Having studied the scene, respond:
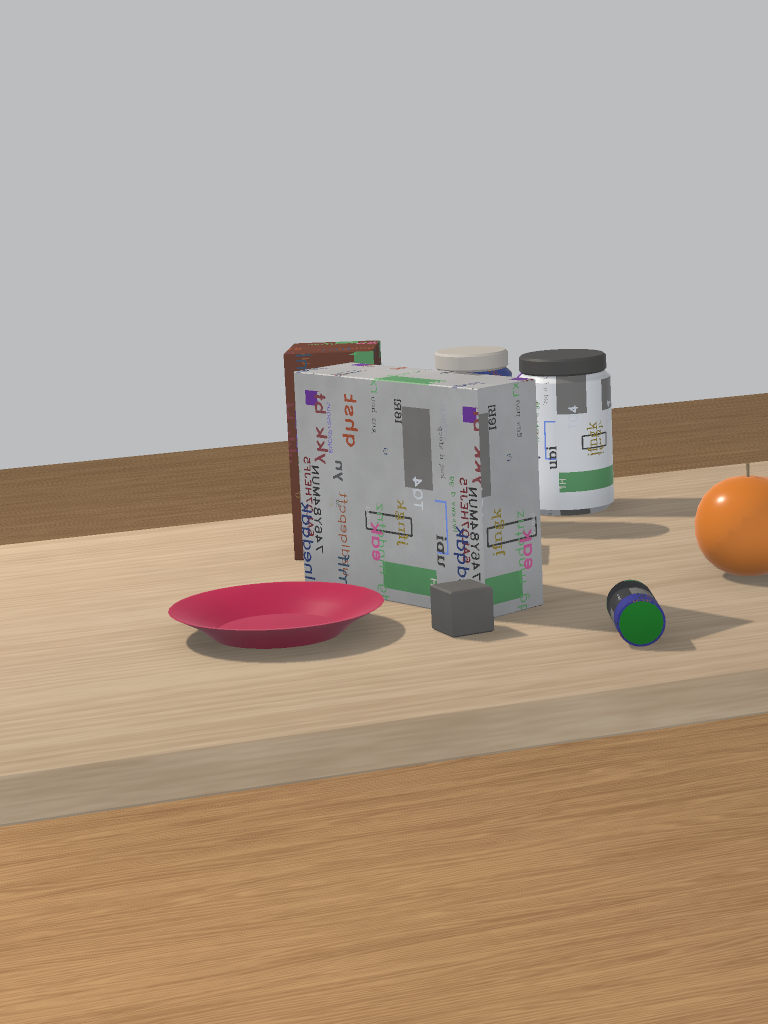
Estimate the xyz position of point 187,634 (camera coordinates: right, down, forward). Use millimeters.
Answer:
(-140, 87, 1703)

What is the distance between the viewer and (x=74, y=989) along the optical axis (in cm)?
269.1

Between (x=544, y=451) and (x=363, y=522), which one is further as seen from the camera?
(x=544, y=451)

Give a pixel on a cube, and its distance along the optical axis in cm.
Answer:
(462, 608), 165.4 cm

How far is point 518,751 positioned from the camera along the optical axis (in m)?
3.53

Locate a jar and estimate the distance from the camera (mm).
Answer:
[572,429], 2054 mm

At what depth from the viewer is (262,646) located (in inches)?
64.84

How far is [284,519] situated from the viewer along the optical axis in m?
2.12

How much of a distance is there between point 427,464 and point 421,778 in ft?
5.73

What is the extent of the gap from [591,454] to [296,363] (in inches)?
11.84

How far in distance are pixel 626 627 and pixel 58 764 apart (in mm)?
415

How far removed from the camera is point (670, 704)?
1515 millimetres

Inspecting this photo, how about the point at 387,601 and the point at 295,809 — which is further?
the point at 295,809

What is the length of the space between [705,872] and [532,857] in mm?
227

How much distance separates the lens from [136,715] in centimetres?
149.4

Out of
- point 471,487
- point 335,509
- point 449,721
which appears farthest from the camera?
point 335,509

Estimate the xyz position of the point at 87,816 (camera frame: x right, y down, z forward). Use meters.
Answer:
(-0.411, 0.422, 3.317)

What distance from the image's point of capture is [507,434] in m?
1.70

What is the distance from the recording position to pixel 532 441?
5.627 ft
